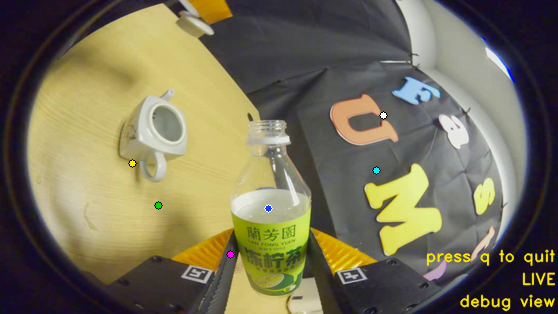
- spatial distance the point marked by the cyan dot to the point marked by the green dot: 27.8 inches
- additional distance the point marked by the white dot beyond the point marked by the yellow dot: 21.2 inches
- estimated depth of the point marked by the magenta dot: 3.7 inches
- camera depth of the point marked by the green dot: 5.3 inches
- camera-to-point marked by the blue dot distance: 3.9 inches
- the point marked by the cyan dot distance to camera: 24.3 inches
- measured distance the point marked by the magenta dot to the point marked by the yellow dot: 5.0 inches
